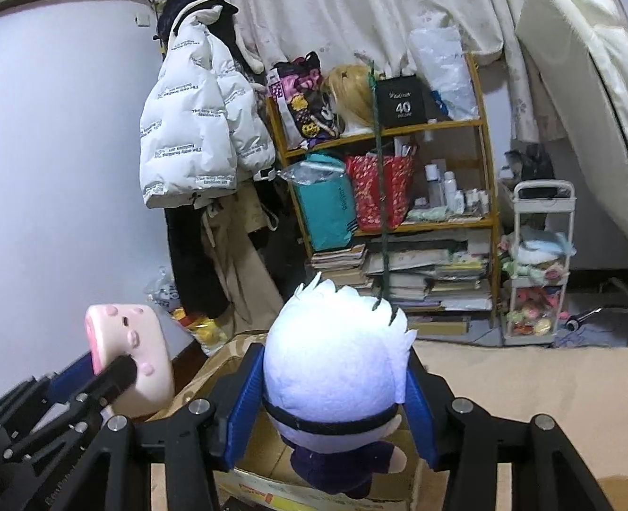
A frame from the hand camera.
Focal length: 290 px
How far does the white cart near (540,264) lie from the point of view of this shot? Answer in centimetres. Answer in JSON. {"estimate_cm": 66}
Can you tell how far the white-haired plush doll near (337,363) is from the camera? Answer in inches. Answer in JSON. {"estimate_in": 4}
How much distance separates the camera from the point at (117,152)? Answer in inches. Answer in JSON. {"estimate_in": 39}
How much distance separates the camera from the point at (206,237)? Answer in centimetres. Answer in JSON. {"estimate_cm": 101}
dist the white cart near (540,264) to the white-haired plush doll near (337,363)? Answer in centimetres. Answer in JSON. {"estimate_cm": 87}
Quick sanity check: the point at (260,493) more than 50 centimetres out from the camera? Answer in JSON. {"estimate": false}
